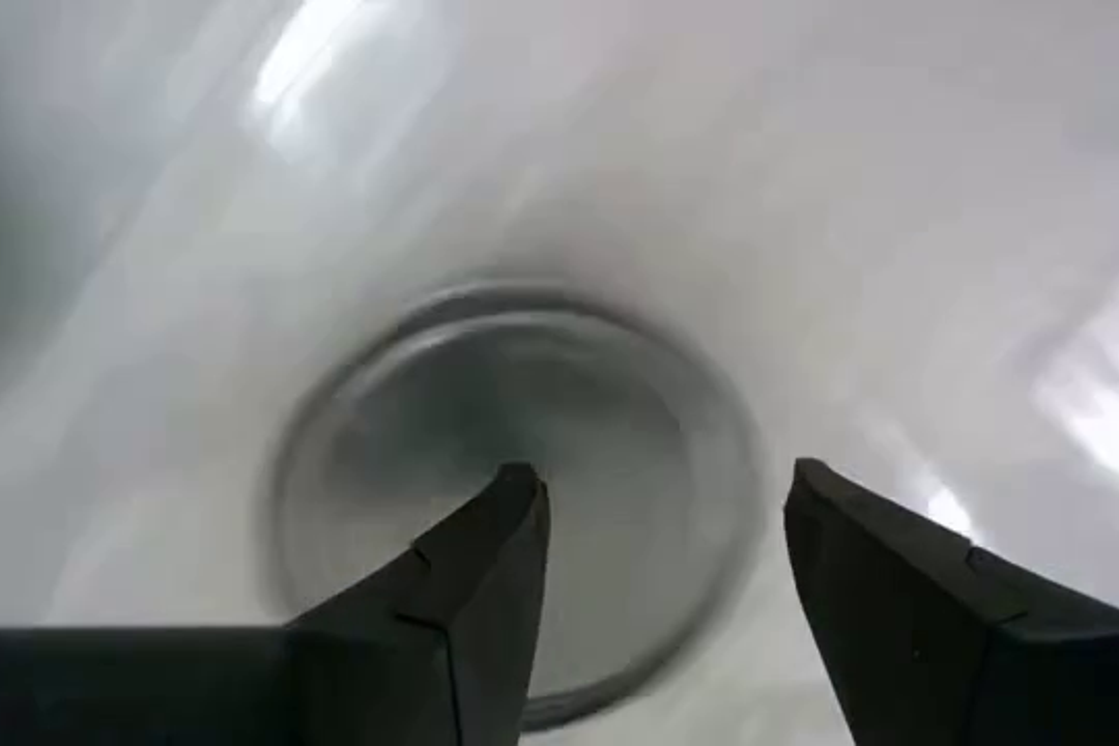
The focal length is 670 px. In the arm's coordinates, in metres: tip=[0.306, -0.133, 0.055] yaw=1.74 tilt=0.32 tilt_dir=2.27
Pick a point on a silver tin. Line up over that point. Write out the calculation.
Silver tin: pixel (608, 481)
Spot straight below the gripper: (608, 442)
Error right in the picture ~ 0.000 m
Error up in the picture ~ -0.008 m
Picture right, in the arm's axes = (cos(yaw), sin(yaw)) = (cos(1.74), sin(1.74)) = (-0.168, 0.986)
Picture up, in the arm's axes = (-sin(yaw), cos(yaw)) = (-0.986, -0.168)
Move = error right * picture right + error up * picture up = 0.000 * (-0.168, 0.986) + (-0.008) * (-0.986, -0.168) = (0.008, 0.001) m
Goal = tip + move = (0.306, -0.133) + (0.008, 0.001) = (0.314, -0.132) m
Distance to move = sqrt(0.008**2 + 0.001**2) = 0.008 m
Lined up already (within 0.02 m)? 0.008 < 0.02, so yes
